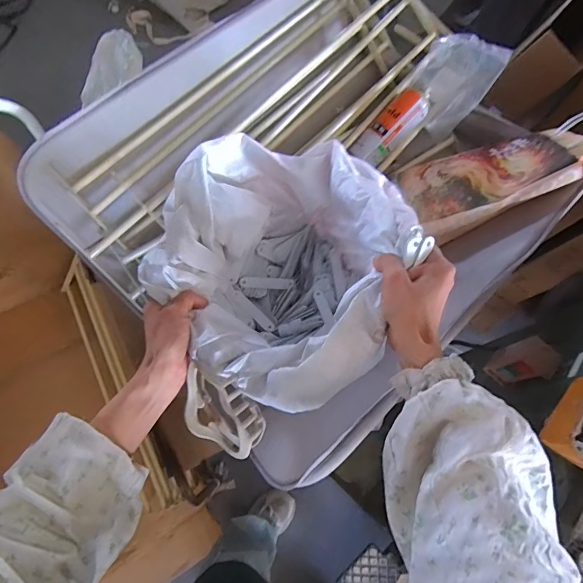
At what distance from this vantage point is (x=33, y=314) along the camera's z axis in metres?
1.27

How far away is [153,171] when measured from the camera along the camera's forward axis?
71.3cm

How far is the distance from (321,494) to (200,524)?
0.38m

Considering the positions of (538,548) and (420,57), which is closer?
(538,548)

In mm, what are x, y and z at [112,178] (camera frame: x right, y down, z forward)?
(-304, -192, 690)

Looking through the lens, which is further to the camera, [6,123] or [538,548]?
[6,123]

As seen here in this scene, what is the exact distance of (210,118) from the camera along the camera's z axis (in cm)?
74.9

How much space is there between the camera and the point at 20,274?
1.15m

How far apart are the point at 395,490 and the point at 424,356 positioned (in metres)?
0.12

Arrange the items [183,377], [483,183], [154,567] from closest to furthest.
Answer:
[183,377] → [483,183] → [154,567]

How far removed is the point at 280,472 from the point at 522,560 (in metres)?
0.32

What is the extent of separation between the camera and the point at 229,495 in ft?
4.01

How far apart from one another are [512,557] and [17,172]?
0.78m

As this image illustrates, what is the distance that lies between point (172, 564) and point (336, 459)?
2.800 ft

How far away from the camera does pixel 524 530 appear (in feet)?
0.94

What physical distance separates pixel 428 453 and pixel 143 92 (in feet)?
2.31

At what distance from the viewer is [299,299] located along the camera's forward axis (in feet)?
2.16

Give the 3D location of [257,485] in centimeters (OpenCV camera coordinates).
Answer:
(-10.6, 59.9, 125.8)

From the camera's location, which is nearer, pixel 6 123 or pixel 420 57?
pixel 6 123

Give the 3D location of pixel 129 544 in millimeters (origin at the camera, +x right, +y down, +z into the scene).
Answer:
(-425, 665, 1071)

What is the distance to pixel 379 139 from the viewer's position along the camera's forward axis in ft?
2.48

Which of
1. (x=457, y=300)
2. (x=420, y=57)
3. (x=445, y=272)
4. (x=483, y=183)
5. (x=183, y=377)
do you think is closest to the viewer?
(x=445, y=272)

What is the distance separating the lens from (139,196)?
712mm
